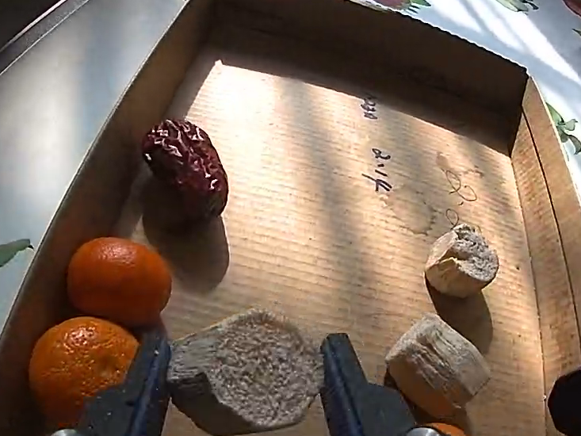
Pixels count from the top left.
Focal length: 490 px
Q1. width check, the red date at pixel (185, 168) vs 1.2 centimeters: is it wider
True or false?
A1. True.

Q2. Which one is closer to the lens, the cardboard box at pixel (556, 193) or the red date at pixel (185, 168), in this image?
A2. The red date.

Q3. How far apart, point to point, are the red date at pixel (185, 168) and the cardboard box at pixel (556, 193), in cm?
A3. Approx. 18.2 centimeters.

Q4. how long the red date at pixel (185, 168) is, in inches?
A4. Approx. 1.7 inches.

